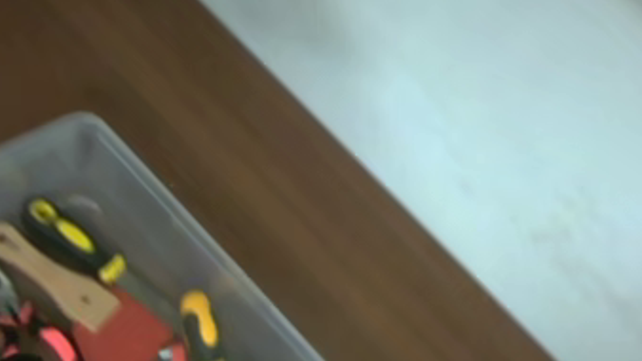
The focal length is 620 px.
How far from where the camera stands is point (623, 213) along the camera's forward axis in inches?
21.63

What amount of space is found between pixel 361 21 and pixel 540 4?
191mm

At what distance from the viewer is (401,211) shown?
73.3cm

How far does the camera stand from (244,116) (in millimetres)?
712

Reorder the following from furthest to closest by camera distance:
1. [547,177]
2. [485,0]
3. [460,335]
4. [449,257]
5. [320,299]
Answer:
[449,257], [460,335], [320,299], [547,177], [485,0]

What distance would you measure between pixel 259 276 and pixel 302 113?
0.217 m

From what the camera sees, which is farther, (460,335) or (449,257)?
(449,257)

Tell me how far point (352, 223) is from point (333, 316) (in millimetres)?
112

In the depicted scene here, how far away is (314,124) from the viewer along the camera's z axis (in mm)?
746

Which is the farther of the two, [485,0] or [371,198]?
[371,198]

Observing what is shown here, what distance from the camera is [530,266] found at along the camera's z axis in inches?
26.01

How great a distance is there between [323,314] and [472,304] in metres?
0.186

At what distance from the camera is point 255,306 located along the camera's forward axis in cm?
52.1

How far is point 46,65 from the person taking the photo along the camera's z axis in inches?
25.58

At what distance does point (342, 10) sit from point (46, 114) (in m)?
0.316

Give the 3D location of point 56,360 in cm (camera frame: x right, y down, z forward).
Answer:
(-21.8, 14.8, 52.2)

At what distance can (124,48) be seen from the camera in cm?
69.5

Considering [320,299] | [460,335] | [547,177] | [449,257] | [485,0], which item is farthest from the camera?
[449,257]

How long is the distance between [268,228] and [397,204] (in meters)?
0.168

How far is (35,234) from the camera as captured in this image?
548mm

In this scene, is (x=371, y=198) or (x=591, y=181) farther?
(x=371, y=198)

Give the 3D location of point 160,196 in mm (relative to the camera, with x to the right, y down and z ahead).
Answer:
(-136, 13, 533)

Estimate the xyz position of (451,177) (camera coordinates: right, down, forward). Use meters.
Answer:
(0.142, -0.003, 0.665)
